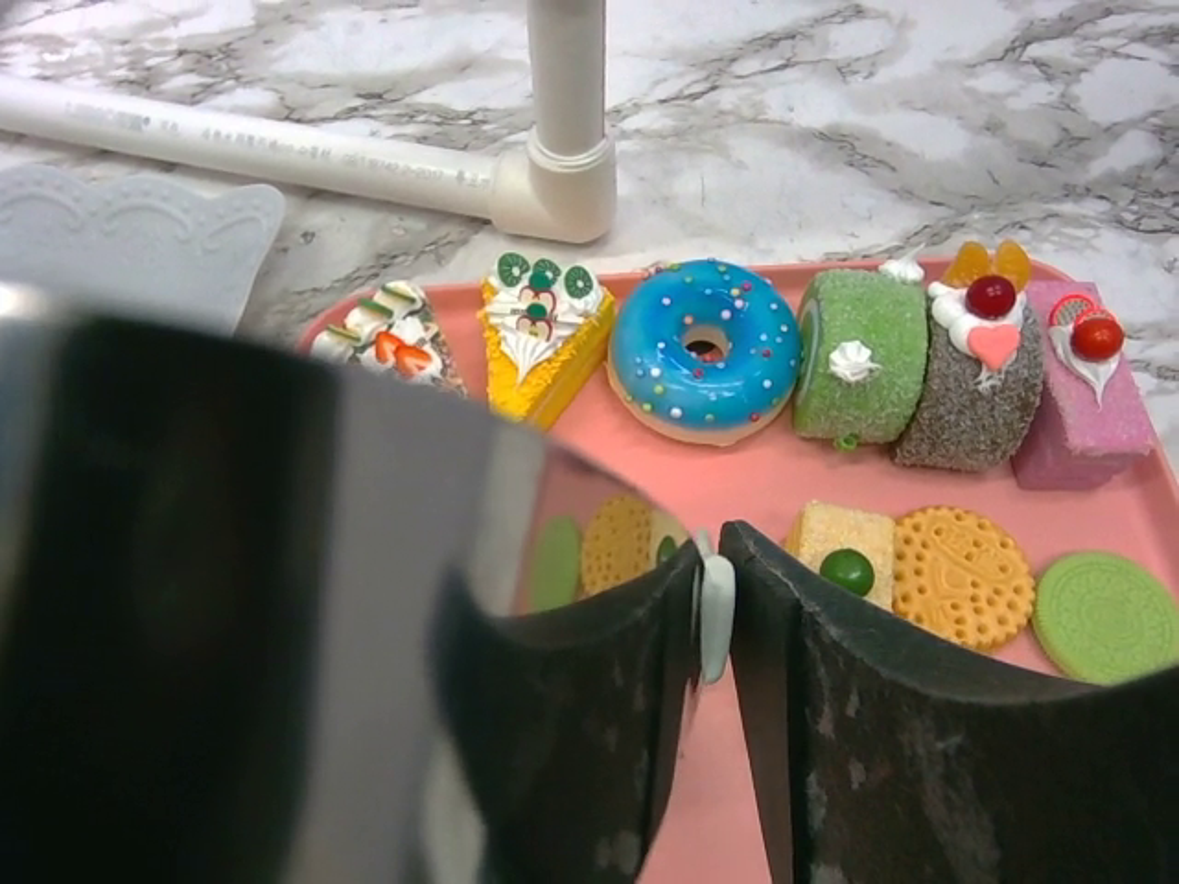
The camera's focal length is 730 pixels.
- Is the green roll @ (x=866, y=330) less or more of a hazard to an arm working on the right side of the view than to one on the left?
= more
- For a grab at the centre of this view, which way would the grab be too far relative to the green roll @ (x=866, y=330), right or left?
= left
